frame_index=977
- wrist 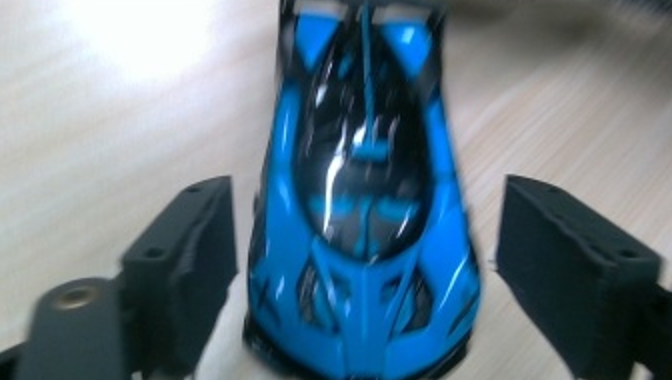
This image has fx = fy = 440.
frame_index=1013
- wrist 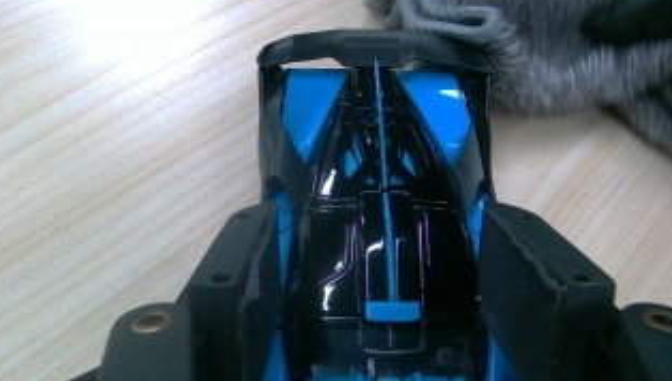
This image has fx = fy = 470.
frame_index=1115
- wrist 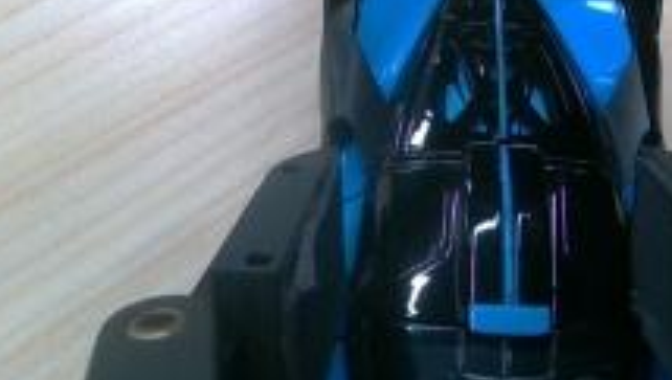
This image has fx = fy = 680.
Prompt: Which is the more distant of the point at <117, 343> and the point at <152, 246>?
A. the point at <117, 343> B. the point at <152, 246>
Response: B. the point at <152, 246>

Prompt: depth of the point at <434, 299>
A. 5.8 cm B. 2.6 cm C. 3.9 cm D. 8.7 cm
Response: D. 8.7 cm

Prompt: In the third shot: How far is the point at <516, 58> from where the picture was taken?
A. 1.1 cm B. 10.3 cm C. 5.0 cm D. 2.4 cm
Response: B. 10.3 cm

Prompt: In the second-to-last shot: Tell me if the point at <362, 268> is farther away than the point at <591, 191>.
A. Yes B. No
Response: B. No

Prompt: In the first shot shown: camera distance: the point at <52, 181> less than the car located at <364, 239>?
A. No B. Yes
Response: A. No

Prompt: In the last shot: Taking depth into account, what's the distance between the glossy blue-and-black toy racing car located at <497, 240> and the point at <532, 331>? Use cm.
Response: 1.2 cm.

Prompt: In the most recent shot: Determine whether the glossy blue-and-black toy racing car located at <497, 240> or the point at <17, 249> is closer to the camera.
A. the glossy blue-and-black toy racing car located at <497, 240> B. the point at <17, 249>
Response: A. the glossy blue-and-black toy racing car located at <497, 240>

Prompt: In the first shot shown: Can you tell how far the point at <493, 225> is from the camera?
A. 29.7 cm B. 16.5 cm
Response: B. 16.5 cm

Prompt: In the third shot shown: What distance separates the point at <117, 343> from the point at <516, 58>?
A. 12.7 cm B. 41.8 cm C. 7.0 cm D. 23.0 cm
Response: C. 7.0 cm

